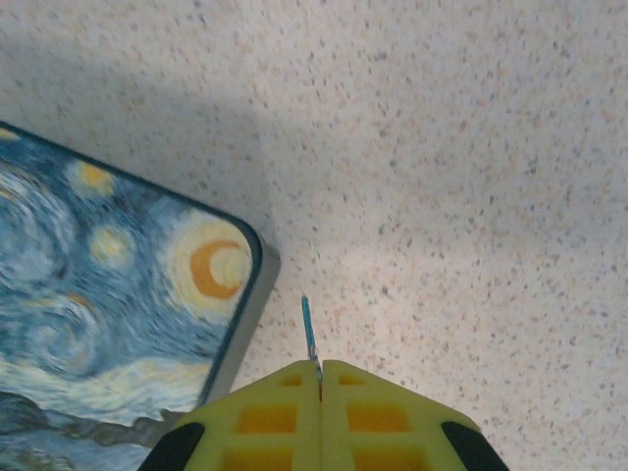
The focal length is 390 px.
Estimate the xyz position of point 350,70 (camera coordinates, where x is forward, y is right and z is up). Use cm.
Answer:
(21.2, 2.0, 9.4)

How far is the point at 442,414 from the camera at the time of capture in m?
0.07

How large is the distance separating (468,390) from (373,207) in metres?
0.10

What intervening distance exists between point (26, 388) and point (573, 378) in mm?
237

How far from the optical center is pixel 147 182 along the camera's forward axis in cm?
13.1

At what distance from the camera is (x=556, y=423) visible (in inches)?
7.53

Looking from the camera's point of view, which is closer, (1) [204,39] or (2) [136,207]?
(2) [136,207]

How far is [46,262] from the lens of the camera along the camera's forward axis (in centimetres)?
12.9

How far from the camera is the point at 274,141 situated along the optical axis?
0.21 meters

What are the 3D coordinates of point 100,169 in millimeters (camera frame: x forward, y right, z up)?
(131, -74, 24)

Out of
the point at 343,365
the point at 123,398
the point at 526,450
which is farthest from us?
the point at 526,450

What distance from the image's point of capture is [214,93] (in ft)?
0.70

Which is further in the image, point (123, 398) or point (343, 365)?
point (123, 398)

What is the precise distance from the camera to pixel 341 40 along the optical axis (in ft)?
0.70

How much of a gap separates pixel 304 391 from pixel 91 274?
0.302ft

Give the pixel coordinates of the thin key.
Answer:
(310, 329)

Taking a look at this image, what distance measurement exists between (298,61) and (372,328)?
15.1cm

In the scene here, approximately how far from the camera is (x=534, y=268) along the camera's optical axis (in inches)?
7.84
